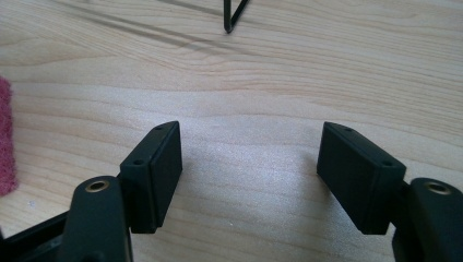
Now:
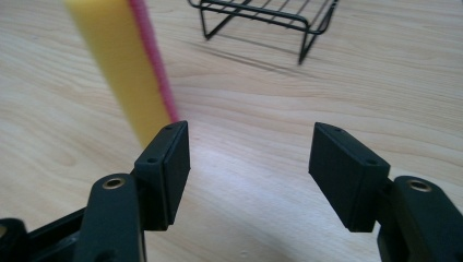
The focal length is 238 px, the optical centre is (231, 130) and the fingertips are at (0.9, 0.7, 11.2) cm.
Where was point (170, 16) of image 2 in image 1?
out of view
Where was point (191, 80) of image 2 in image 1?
[51, 69]
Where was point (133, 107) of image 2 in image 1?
out of view
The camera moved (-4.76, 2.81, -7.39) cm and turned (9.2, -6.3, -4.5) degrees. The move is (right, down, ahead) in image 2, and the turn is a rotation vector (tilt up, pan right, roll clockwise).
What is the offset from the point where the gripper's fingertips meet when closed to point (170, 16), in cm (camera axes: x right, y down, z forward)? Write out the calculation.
Same point in image 1: out of view, so can't triangulate
Depth by eye: about 30.3 cm
Right of the camera = (x - centre x) * depth / focal length = (170 - 231) * 30.3 / 238 = -7.8 cm
Down from the camera = (y - centre y) * depth / focal length = (16 - 130) * 30.3 / 238 = -14.5 cm
Offset = (right, down, depth) - fingertips = (-7.8, -14.5, 30.3) - (0.9, 0.7, 11.2) = (-8.7, -15.2, 19.1) cm
Would the fingertips close on that exact spot? no
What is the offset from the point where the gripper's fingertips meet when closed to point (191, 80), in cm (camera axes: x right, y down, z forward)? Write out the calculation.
Same point in image 1: (51, 69)
Lens distortion: small
With the camera's turn undone = (51, 69) rotated by (-9.2, 6.3, 4.5) degrees = (97, 100)
Disparity in x = 97 - 191 = -94 px
Pixels from centre = 97 - 231 = -134 px
Depth = (focal length * move right - pixels from centre * move ahead) / disparity = (238 * (-4.76) - (-134) * (-7.39)) / (-94) = (-1132.88 - 990.26) / (-94) = -2123.14 / (-94) = 22.6 cm
Right of the camera = (x - centre x) * depth / focal length = (191 - 231) * 22.6 / 238 = -3.8 cm
Down from the camera = (y - centre y) * depth / focal length = (80 - 130) * 22.6 / 238 = -4.7 cm
Offset = (right, down, depth) - fingertips = (-3.8, -4.7, 22.6) - (0.9, 0.7, 11.2) = (-4.7, -5.4, 11.4) cm
Would the fingertips close on that exact spot? no
